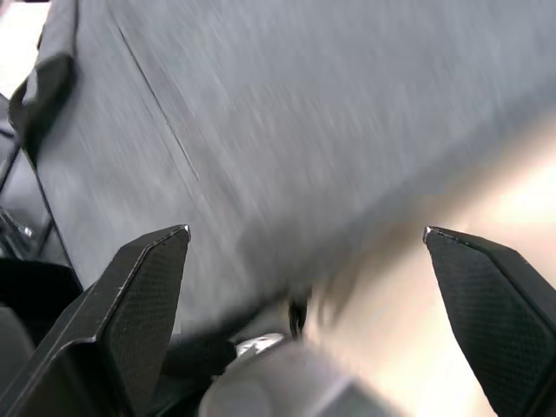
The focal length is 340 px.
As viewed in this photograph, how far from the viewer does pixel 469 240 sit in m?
0.087

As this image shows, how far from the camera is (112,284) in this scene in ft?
0.219

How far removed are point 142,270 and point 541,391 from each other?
78 millimetres

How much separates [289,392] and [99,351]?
12.47 inches

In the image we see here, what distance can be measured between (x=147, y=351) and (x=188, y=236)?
4.5 cm

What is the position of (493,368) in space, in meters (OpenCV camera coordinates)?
(0.047, 0.035, 0.073)

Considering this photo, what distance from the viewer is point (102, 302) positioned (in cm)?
6.2

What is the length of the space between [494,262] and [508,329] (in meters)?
0.014

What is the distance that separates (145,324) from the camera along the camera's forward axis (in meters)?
0.071

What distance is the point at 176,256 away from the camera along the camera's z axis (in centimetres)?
9.3

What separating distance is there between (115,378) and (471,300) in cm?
7.8

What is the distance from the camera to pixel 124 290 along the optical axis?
65 mm

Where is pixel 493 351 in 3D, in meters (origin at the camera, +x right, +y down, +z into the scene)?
(0.046, 0.031, 0.072)

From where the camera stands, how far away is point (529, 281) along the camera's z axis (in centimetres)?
6.8

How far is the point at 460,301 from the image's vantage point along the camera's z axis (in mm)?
86

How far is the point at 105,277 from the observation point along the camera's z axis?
6.9cm

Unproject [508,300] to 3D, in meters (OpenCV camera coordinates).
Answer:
(0.046, 0.019, 0.067)
